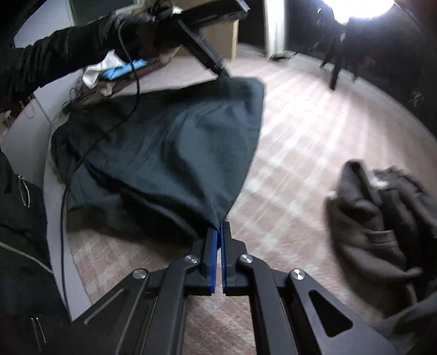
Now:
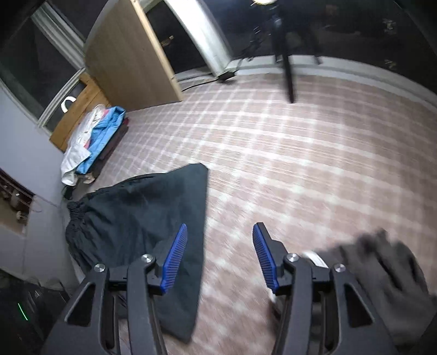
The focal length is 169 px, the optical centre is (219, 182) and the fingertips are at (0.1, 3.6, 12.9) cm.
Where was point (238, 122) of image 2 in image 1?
[280, 91]
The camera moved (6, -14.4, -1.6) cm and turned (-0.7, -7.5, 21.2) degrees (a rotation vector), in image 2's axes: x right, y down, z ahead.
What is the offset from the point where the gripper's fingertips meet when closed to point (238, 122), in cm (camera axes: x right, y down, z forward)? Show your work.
In image 1: (280, 91)
Lens distortion: too large to triangulate
Estimated depth: about 28.4 cm
Right of the camera: about 3.4 cm
Down from the camera: about -10.6 cm
From the fingertips = (right, down, depth) - fingertips = (3.4, -10.6, 28.4) - (0.1, 3.6, 12.9) = (3.3, -14.2, 15.5) cm
Between the fingers? no
